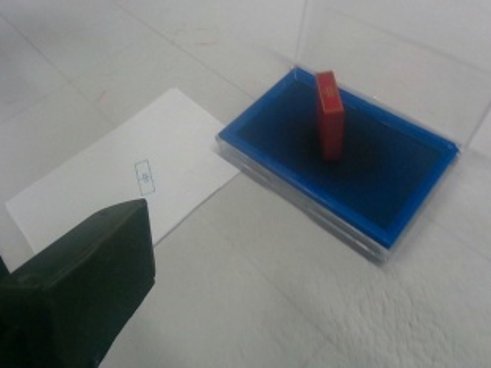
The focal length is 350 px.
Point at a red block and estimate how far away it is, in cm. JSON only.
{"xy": [330, 115], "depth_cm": 18.0}
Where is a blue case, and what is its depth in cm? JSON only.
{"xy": [399, 183], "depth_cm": 20.3}
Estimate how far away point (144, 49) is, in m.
0.317
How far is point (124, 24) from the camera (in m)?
0.341
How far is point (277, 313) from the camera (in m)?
0.185
